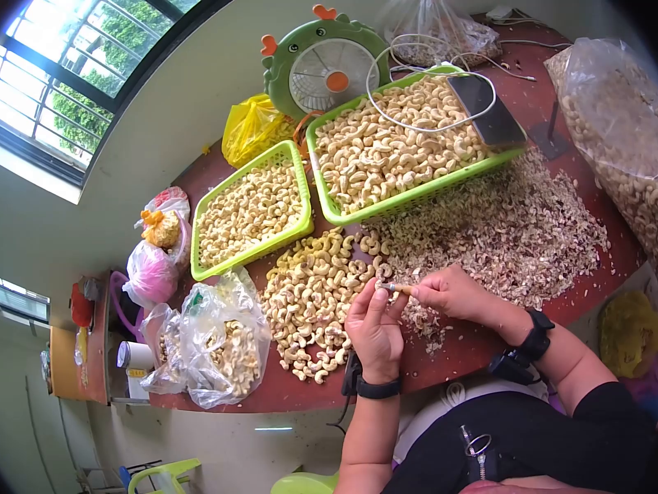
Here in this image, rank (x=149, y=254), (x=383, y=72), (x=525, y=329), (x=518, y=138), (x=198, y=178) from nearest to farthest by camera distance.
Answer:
(x=525, y=329) → (x=518, y=138) → (x=383, y=72) → (x=149, y=254) → (x=198, y=178)

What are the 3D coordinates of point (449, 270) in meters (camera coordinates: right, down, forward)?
(0.147, 0.028, 0.283)

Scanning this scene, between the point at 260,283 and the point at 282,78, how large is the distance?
1.392 feet

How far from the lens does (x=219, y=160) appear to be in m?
0.82

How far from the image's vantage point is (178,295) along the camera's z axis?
661 mm

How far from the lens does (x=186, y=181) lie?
891 mm

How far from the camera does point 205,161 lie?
870 millimetres

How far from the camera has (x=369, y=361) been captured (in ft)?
0.96

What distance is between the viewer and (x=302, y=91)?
534mm

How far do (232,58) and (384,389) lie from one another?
2.65m

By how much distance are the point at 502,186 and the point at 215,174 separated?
84.2 cm

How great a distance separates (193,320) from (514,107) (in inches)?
31.04

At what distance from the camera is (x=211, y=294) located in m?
0.38

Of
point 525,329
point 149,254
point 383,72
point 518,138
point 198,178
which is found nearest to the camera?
point 525,329

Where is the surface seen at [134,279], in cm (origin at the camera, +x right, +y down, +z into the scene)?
(-55.5, 8.4, 56.1)

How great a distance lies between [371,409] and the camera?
29.4 centimetres

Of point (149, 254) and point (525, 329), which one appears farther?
point (149, 254)

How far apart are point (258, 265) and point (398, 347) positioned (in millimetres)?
354

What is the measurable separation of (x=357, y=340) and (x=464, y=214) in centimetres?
24.9

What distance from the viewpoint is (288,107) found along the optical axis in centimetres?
45.0

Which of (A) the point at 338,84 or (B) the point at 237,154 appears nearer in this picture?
(A) the point at 338,84

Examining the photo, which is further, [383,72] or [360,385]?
[383,72]

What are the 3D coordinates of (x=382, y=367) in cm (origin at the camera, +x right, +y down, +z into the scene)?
(7.0, 15.2, 29.2)
